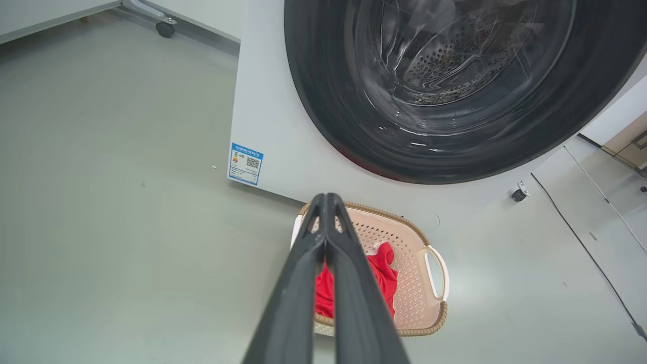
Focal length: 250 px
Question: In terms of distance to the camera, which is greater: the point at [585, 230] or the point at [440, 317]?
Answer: the point at [585, 230]

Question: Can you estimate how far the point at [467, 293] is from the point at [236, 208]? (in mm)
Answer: My estimate is 692 mm.

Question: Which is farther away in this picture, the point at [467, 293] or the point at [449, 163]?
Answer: The point at [467, 293], it's more distant.

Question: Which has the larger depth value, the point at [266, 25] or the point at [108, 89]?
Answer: I think the point at [108, 89].

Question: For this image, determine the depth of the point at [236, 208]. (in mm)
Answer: 582 mm from the camera.

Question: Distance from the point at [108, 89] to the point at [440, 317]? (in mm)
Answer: It comes to 974 mm.

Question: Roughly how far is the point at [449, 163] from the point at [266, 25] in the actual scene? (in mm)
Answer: The distance is about 386 mm.

